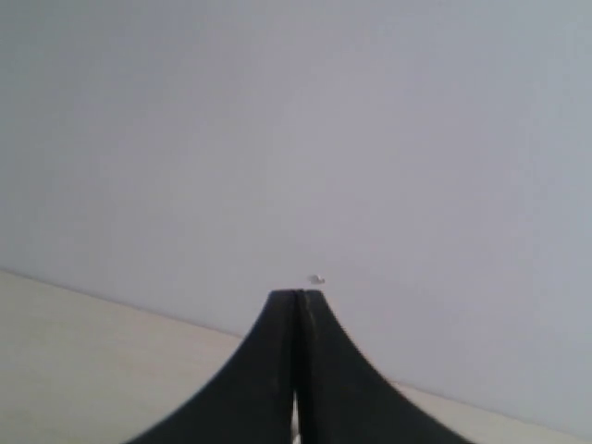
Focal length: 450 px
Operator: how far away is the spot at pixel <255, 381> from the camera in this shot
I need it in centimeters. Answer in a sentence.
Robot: The range from the camera to the spot at pixel <255, 381> is 7.5 cm.
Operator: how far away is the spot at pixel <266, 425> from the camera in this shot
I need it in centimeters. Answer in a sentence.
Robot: The range from the camera to the spot at pixel <266, 425> is 6.1 cm.
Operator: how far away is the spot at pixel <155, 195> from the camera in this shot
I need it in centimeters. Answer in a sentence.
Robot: The range from the camera to the spot at pixel <155, 195> is 64.6 cm.
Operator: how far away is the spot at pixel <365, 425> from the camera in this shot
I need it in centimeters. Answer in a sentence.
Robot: The range from the camera to the spot at pixel <365, 425> is 6.2 cm.
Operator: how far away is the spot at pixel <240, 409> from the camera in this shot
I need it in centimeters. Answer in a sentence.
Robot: The range from the camera to the spot at pixel <240, 409> is 6.6 cm.
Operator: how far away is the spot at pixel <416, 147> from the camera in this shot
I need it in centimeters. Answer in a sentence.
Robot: The range from the camera to the spot at pixel <416, 147> is 65.9 cm.
